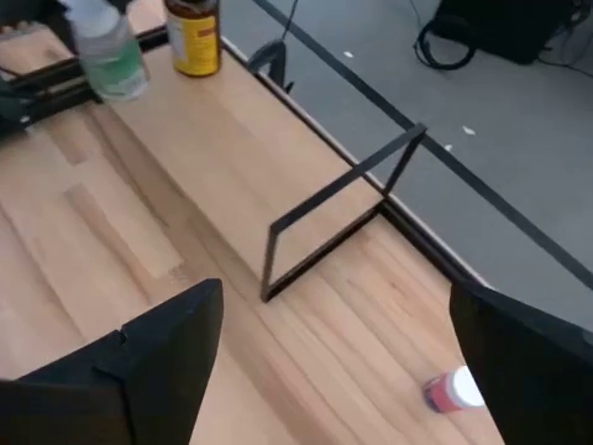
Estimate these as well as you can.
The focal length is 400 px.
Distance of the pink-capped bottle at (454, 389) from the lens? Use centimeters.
38.4
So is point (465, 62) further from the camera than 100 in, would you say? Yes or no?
No
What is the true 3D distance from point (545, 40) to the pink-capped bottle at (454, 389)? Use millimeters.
2308
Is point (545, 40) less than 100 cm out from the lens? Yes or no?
No
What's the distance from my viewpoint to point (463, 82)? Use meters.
2.100
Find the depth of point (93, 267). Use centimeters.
48.2
